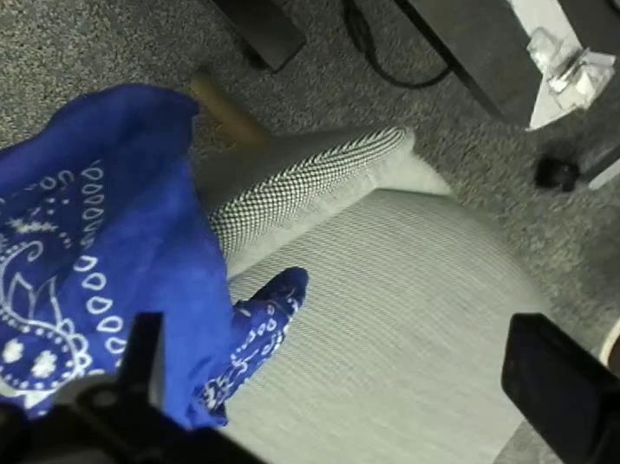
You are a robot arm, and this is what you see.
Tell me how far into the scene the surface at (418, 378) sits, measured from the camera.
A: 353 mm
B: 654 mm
B
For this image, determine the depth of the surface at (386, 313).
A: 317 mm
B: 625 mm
B
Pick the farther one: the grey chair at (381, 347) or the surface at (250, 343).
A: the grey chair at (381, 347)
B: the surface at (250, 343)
A
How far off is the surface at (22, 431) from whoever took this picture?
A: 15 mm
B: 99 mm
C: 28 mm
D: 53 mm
B
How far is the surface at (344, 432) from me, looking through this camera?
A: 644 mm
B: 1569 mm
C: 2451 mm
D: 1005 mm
A
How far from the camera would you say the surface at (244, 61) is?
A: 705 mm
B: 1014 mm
B
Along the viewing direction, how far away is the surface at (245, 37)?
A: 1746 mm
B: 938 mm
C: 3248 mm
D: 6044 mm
B
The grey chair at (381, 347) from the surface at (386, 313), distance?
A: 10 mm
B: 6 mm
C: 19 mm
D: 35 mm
D
